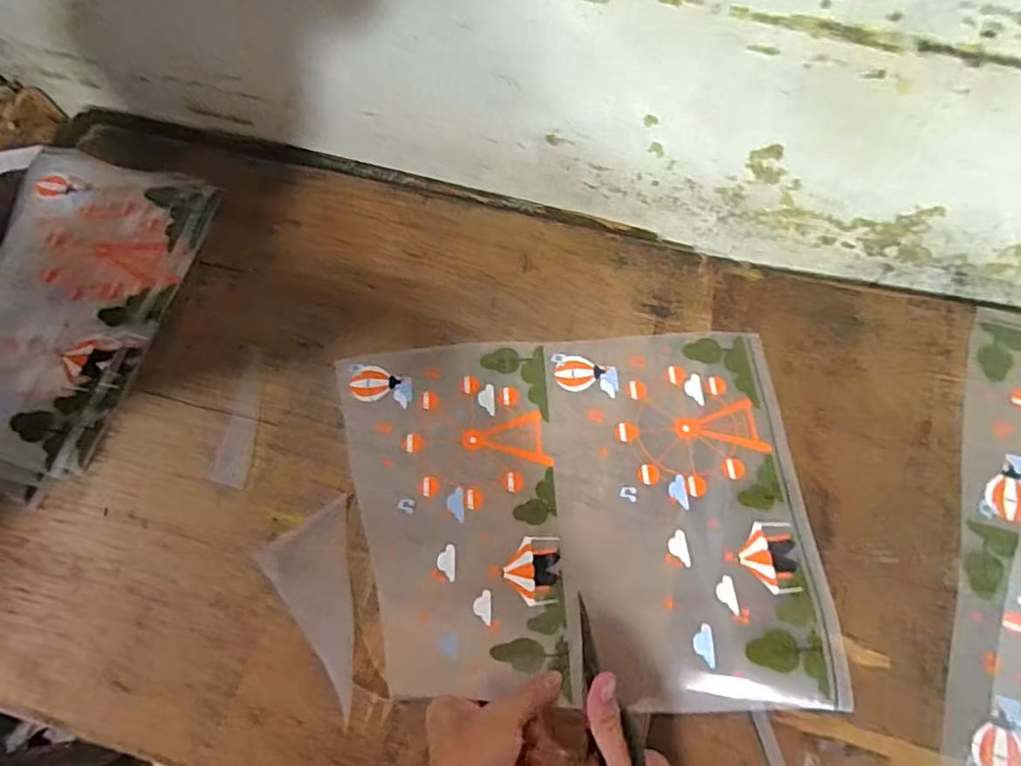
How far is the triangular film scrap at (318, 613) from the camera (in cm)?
55.4
